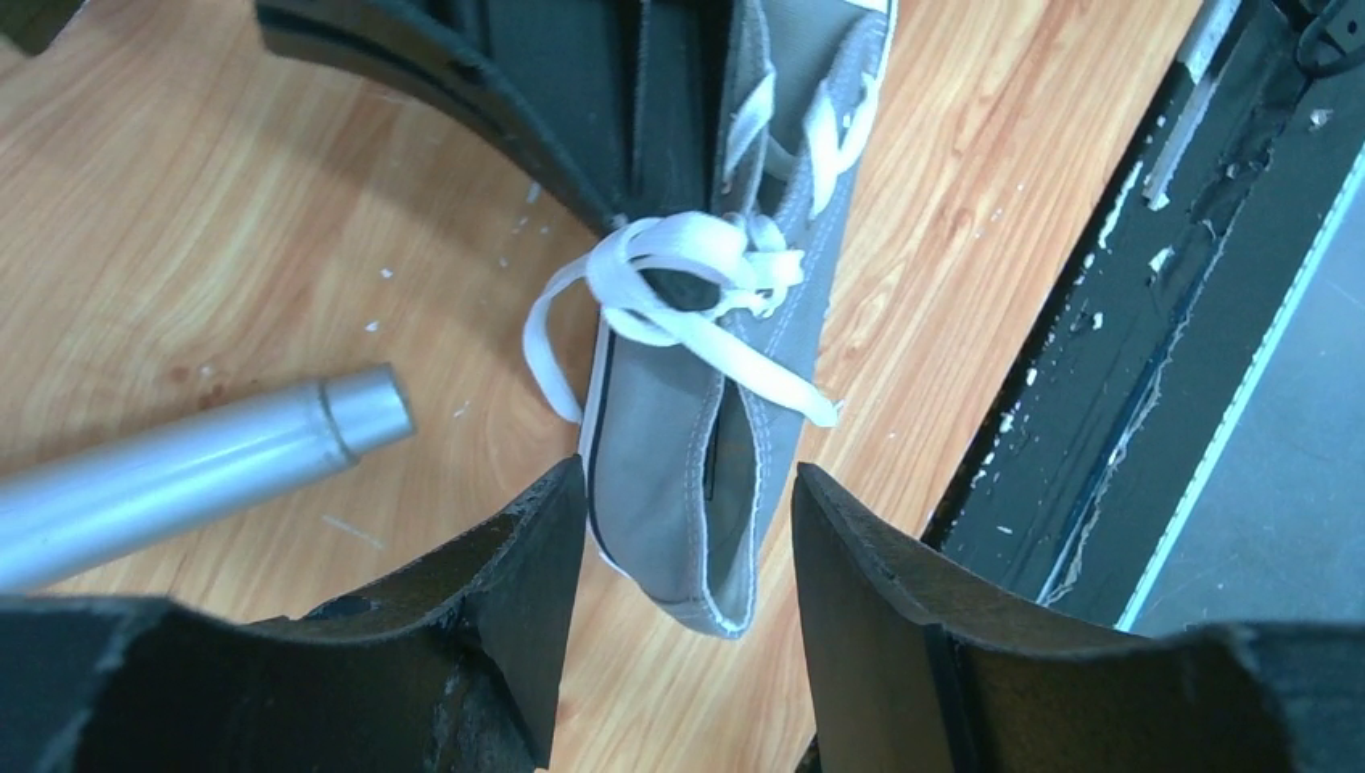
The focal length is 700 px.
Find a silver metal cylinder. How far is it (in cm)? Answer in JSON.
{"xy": [107, 500], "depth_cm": 19.1}
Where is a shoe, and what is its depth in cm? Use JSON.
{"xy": [704, 395], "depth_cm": 19.2}
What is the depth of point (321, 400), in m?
0.207
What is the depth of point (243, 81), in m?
0.208
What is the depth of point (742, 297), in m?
0.182
